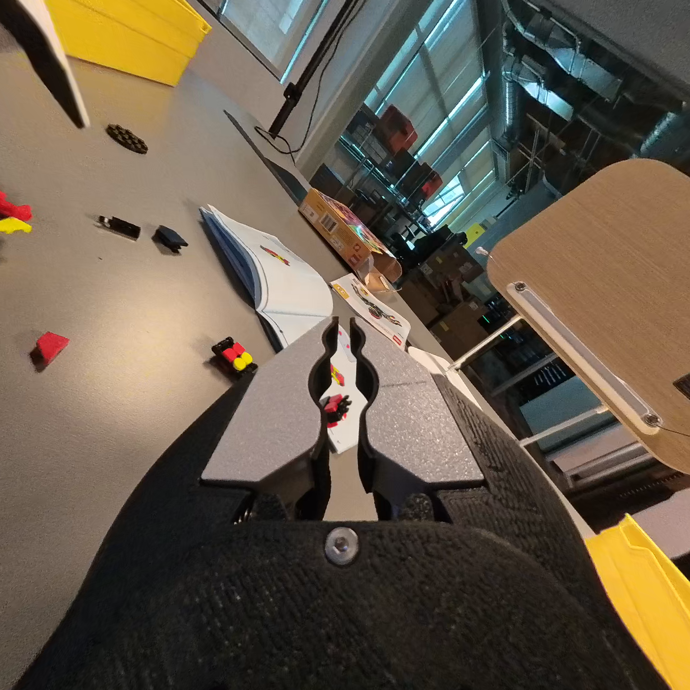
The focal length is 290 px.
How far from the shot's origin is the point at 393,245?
4.794 metres

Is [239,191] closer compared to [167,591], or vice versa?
[167,591]

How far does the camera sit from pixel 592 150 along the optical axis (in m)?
3.855

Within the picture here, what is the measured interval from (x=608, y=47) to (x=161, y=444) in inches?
136.42

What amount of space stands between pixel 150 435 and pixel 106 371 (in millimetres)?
38

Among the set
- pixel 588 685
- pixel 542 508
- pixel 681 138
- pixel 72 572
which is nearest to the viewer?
pixel 588 685

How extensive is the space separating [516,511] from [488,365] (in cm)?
515.7

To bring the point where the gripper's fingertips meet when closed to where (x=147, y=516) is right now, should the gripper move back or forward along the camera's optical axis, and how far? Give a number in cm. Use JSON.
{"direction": "back", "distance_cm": 9.5}

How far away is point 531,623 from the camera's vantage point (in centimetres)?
4.2

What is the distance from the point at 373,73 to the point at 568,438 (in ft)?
15.070

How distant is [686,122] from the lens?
2498mm

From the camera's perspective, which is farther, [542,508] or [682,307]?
[682,307]

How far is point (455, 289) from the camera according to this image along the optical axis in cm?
278.5

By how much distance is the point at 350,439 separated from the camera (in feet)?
0.733

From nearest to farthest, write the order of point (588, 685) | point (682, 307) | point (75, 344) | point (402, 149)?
point (588, 685), point (75, 344), point (682, 307), point (402, 149)

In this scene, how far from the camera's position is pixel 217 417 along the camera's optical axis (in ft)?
0.263

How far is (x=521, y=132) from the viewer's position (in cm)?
468.4

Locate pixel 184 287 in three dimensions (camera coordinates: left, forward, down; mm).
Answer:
(115, 207, -41)

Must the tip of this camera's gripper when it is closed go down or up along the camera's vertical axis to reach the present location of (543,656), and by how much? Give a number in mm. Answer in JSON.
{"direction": "down", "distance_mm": 55}

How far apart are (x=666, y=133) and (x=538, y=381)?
318.4 centimetres

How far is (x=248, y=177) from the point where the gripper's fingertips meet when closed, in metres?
0.413

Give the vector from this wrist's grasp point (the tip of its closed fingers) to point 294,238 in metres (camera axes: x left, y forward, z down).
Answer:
(0.073, 0.266, -0.141)

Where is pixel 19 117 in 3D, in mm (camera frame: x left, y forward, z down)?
(228, 202, -159)

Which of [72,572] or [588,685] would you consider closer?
[588,685]

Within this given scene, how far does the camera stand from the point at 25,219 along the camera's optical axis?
141 mm

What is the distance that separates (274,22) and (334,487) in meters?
3.727

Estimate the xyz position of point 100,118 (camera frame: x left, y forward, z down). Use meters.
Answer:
(0.229, 0.271, -0.212)
